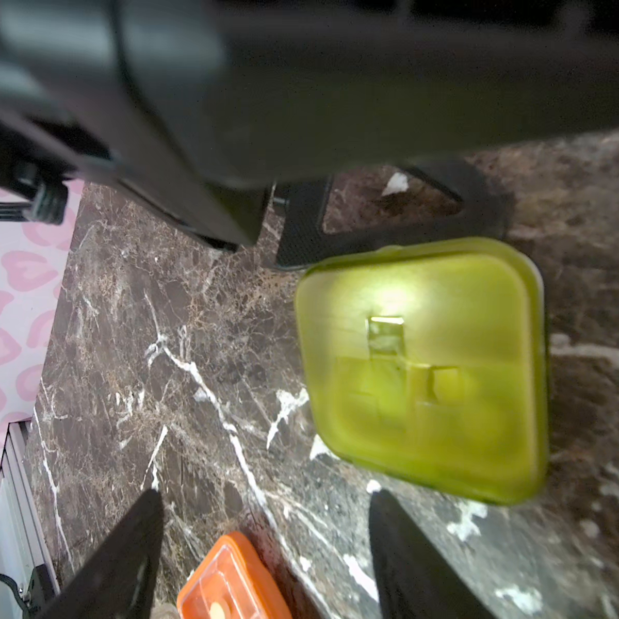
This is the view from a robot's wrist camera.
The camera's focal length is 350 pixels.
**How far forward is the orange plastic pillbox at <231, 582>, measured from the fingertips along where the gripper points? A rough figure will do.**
Estimated 3 cm.

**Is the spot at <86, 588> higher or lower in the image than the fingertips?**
In the image, the spot at <86, 588> appears lower than the fingertips.

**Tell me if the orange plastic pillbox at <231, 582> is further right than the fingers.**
Nope.

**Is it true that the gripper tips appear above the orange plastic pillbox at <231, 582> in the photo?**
Yep.

